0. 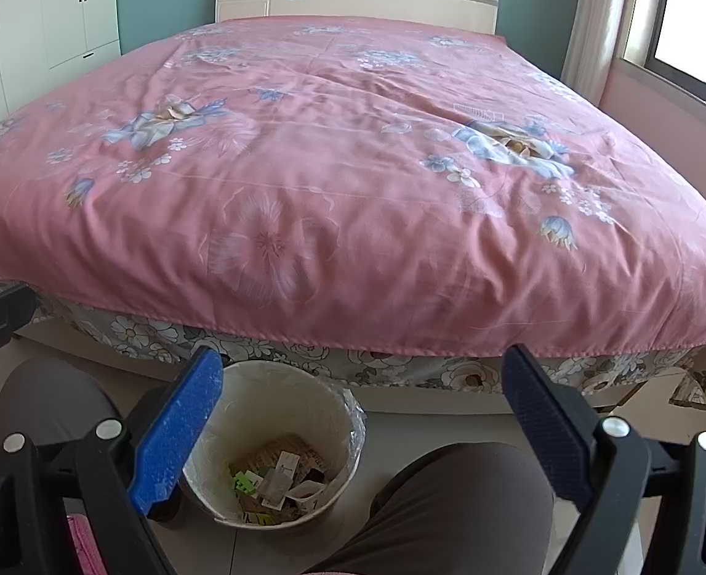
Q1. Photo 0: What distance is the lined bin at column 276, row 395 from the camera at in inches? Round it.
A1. 23 inches

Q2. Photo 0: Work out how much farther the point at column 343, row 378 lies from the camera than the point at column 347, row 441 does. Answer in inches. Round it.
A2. 4 inches

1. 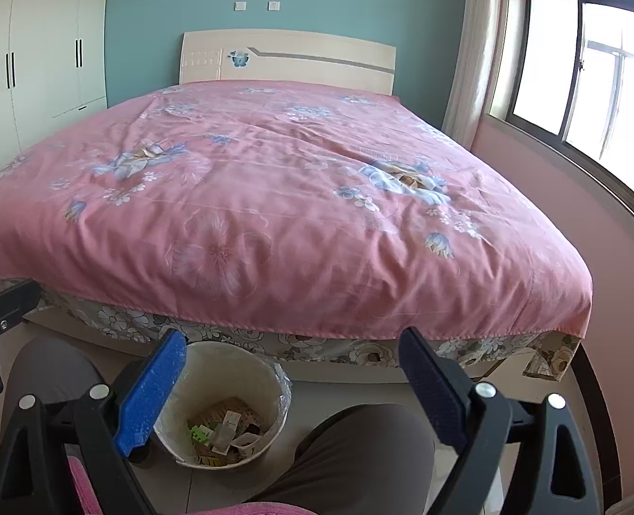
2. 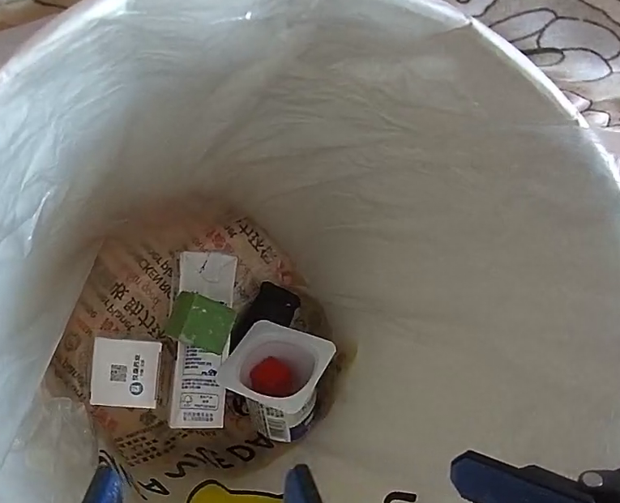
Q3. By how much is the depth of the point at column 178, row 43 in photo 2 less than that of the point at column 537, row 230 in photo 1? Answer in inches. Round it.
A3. 16 inches

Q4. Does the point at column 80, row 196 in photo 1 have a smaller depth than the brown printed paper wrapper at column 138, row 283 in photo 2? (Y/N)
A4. N

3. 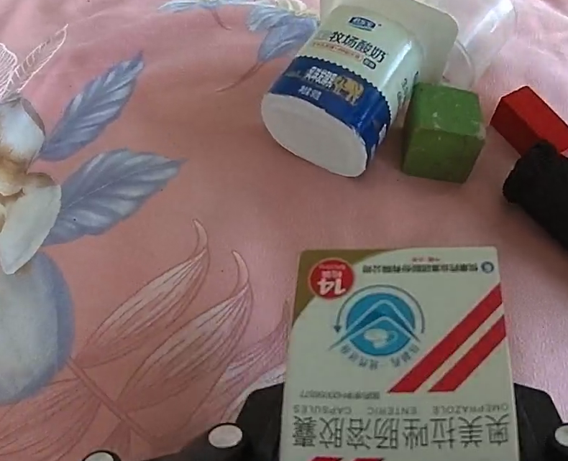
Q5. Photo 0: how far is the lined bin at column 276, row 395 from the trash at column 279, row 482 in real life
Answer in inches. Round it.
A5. 7 inches

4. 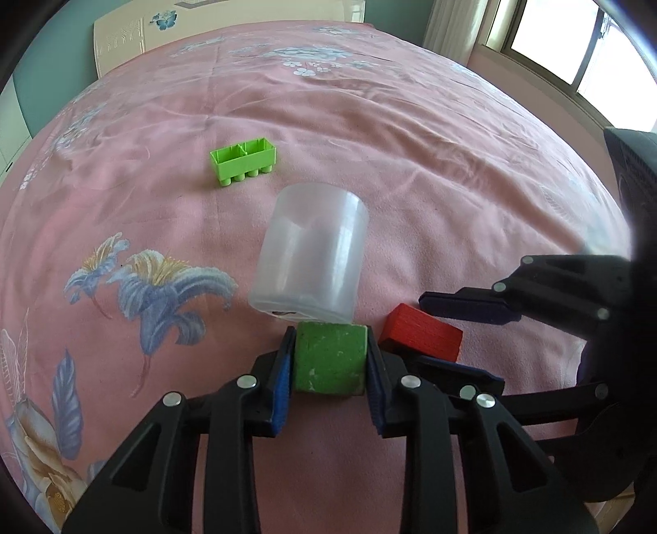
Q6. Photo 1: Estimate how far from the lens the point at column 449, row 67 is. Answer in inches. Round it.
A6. 75 inches

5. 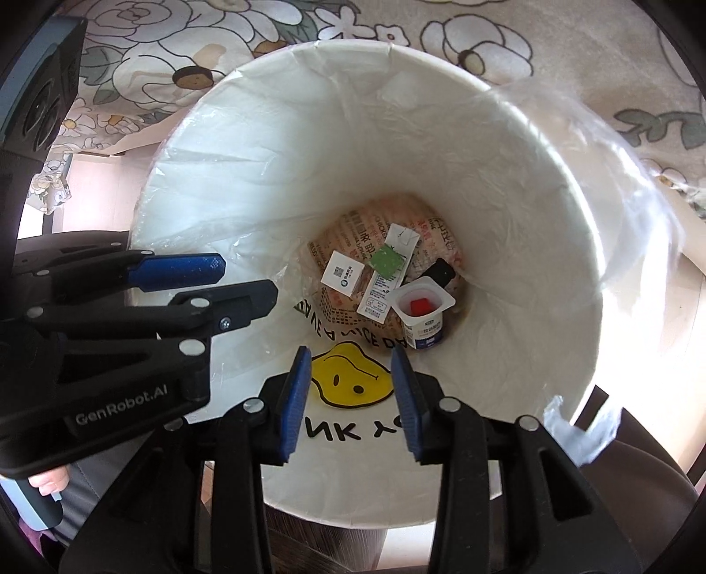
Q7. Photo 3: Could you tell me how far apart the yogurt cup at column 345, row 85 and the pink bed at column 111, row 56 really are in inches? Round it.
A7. 6 inches

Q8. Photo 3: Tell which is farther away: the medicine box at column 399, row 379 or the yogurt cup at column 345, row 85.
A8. The yogurt cup

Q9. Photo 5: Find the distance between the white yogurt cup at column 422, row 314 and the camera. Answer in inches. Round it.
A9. 11 inches

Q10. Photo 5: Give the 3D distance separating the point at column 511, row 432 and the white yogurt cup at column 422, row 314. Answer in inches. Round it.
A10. 9 inches

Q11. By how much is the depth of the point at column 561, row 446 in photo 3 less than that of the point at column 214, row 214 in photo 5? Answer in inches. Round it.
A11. 4 inches

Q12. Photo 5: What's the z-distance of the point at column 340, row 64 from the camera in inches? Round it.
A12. 4 inches

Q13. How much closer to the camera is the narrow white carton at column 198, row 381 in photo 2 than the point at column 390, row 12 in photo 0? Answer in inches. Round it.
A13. 60 inches

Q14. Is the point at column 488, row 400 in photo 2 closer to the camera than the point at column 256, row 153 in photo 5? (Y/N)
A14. N

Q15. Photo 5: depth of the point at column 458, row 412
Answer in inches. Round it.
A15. 3 inches

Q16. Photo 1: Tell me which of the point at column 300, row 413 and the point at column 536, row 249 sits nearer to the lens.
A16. The point at column 536, row 249

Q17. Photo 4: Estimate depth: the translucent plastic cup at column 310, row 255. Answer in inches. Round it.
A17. 4 inches

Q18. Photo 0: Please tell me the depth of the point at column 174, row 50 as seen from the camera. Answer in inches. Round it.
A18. 45 inches

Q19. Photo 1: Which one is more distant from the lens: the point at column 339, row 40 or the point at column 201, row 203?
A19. The point at column 339, row 40

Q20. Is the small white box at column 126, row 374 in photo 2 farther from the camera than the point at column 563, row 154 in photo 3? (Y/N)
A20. Y

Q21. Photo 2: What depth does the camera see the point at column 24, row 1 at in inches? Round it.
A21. 3 inches

